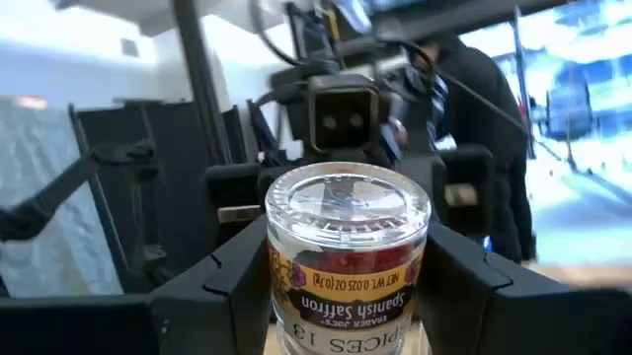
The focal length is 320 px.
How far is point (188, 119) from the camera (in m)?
3.346
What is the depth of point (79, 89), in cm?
312.8
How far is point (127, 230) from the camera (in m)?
2.684
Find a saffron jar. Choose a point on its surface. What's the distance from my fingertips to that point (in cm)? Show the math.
Where the fingertips would meet: pixel (344, 229), depth ≈ 10.9 cm
Saffron jar: pixel (348, 208), depth ≈ 7.5 cm
Forward = object depth - fingertip depth = 7.5 - 10.9 = -3.4 cm
Right of the fingertips ≈ -0.2 cm
Down from the fingertips ≈ -1.1 cm
Straight-line distance = √(forward² + right² + down²) = √((-3.4)² + (-0.2)² + (-1.1)²) = 3.6 cm
